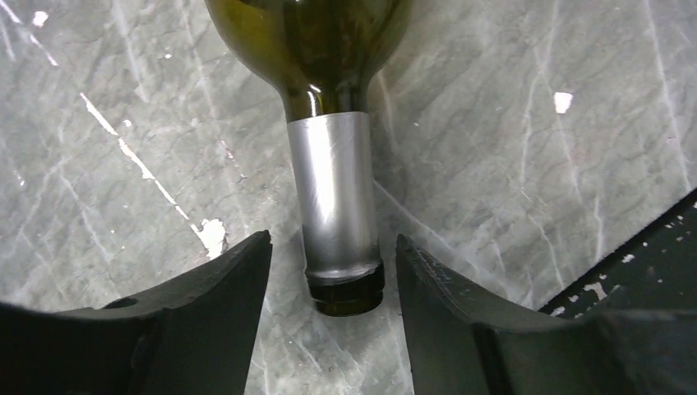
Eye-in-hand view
State the lateral offset of the bottle with respect to the gripper tips.
Answer:
left by 0.4 centimeters
I need the approach-axis distance from the fingertips to the bottle.
A) 5.3 centimeters B) 10.1 centimeters C) 2.8 centimeters
Answer:
C) 2.8 centimeters
